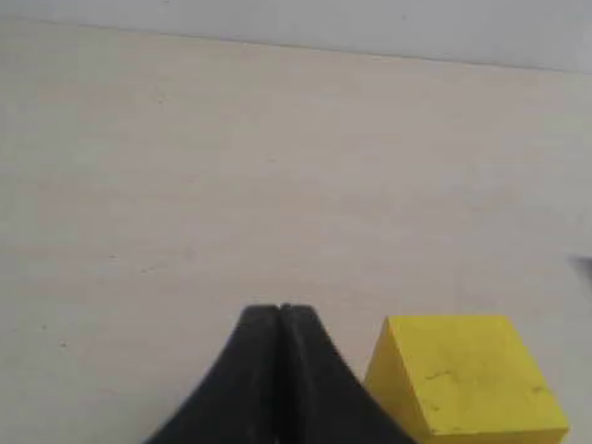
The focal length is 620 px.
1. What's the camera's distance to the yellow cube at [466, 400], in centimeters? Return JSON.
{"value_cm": 25.6}
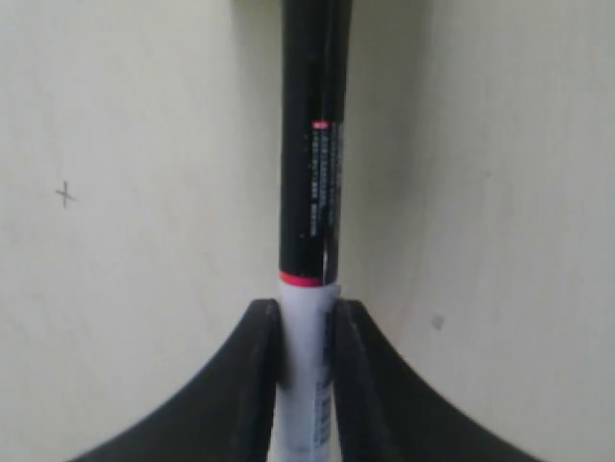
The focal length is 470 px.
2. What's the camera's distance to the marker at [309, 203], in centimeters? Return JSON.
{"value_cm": 9.8}
